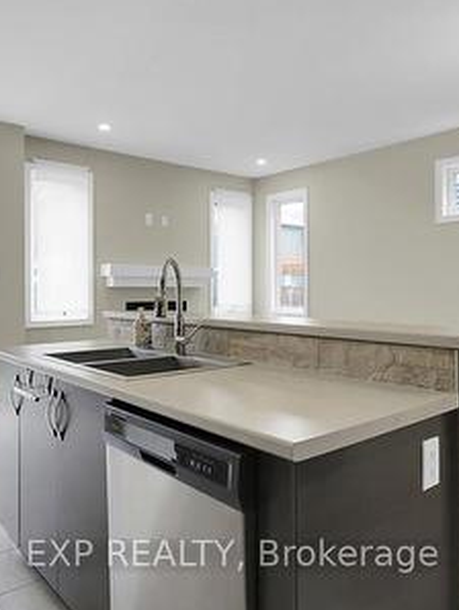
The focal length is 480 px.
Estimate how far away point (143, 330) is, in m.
2.55
